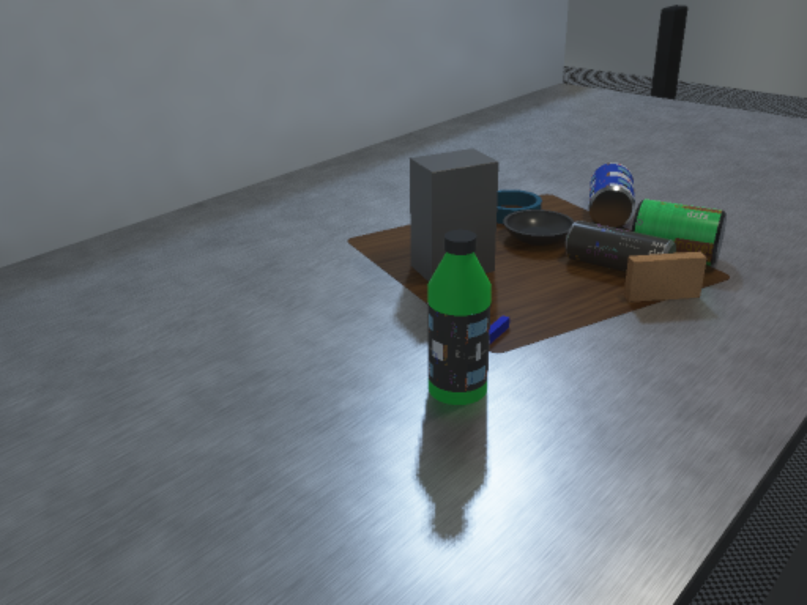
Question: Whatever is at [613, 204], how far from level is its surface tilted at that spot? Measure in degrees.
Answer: Approx. 90 deg

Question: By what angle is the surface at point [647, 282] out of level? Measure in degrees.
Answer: Approx. 90 deg

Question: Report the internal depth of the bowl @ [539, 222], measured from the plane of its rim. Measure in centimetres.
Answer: Approx. 2.0 centimetres

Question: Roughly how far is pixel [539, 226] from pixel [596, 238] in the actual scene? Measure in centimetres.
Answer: Approx. 14.9 centimetres

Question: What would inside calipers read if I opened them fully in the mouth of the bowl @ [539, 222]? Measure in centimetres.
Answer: Approx. 9.3 centimetres

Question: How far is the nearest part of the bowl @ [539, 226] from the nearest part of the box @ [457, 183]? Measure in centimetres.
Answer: Approx. 6.1 centimetres

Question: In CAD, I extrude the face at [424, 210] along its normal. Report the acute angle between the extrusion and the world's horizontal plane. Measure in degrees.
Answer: Approx. 0 deg

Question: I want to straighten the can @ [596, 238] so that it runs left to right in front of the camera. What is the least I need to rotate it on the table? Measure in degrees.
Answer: Approx. 35 deg

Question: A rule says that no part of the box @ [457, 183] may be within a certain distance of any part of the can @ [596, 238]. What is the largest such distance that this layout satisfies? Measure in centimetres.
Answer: Approx. 9.9 centimetres

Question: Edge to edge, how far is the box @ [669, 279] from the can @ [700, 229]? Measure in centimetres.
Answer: Approx. 5.8 centimetres

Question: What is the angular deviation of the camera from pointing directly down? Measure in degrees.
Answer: Approx. 63 deg

